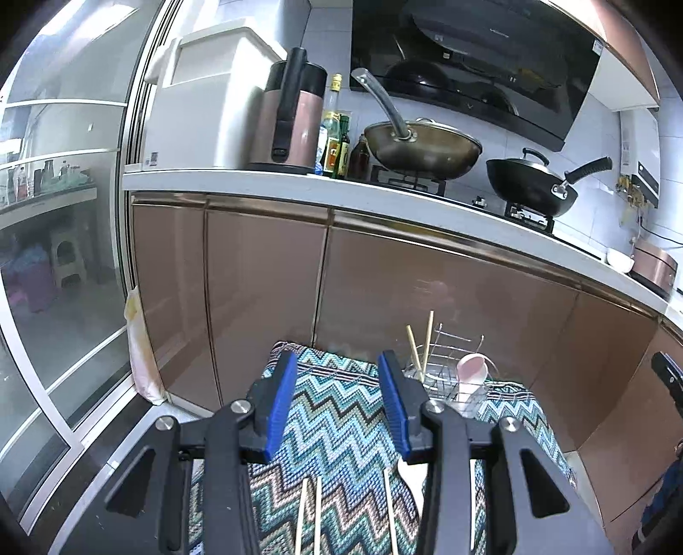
**Does the camera see the spot at pixel 518,171 from a shorter distance than the spot at pixel 413,255?**
no

**For my depth test, please say which of the spot at pixel 274,502 and the spot at pixel 144,148 is the farther object.**
the spot at pixel 144,148

**Check whether the distance from the camera to the spot at pixel 551,185 exceeds 200 millimetres.**
yes

